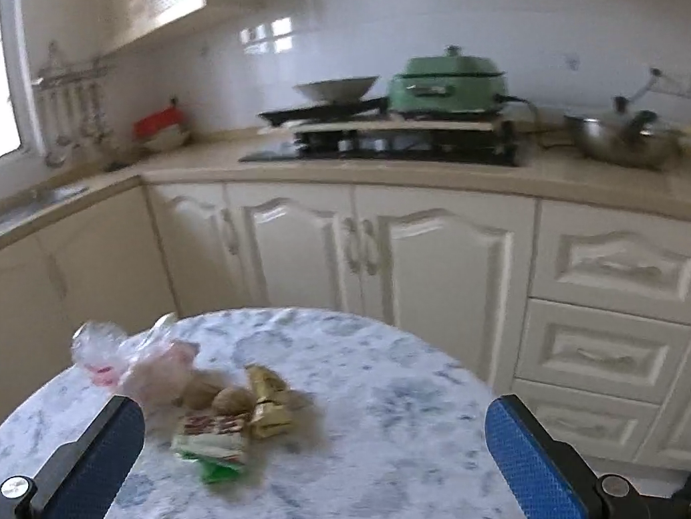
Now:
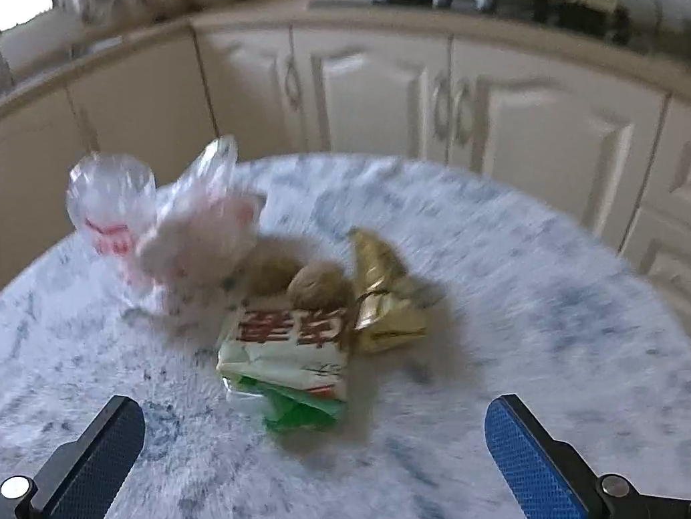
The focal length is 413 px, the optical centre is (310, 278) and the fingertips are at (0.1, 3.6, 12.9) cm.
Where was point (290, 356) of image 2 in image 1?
[213, 440]
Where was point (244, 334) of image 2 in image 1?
[187, 431]
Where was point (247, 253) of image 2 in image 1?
[188, 383]
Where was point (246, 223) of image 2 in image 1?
[187, 364]
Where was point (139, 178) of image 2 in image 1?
[117, 337]
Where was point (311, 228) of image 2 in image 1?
[230, 364]
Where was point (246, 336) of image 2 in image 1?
[188, 432]
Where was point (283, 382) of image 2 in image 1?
[209, 454]
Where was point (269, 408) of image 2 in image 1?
[203, 470]
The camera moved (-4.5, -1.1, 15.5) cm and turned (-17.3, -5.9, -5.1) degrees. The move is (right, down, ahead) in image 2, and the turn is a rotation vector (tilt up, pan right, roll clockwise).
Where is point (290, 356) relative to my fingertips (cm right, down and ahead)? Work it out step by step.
In image 1: (213, 440)
Lens distortion: too large to triangulate
Depth by eye: about 20.1 cm
Right of the camera = (x - centre x) * depth / focal length = (290 - 310) * 20.1 / 413 = -1.0 cm
Down from the camera = (y - centre y) * depth / focal length = (356 - 278) * 20.1 / 413 = 3.8 cm
Offset = (right, down, depth) - fingertips = (-1.0, 3.8, 20.1) - (0.1, 3.6, 12.9) = (-1.1, 0.2, 7.2) cm
Between the fingers? no
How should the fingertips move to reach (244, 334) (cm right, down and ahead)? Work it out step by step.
In image 1: (187, 431)
Lens distortion: too large to triangulate
Depth by eye: about 21.6 cm
Right of the camera = (x - centre x) * depth / focal length = (244 - 310) * 21.6 / 413 = -3.5 cm
Down from the camera = (y - centre y) * depth / focal length = (334 - 278) * 21.6 / 413 = 2.9 cm
Offset = (right, down, depth) - fingertips = (-3.5, 2.9, 21.6) - (0.1, 3.6, 12.9) = (-3.6, -0.7, 8.7) cm
Between the fingers? no
